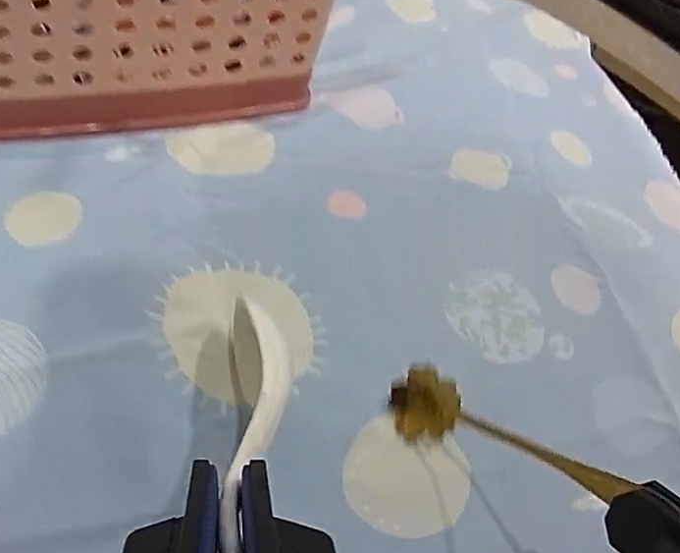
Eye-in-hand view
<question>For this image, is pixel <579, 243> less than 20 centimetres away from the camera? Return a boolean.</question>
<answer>False</answer>
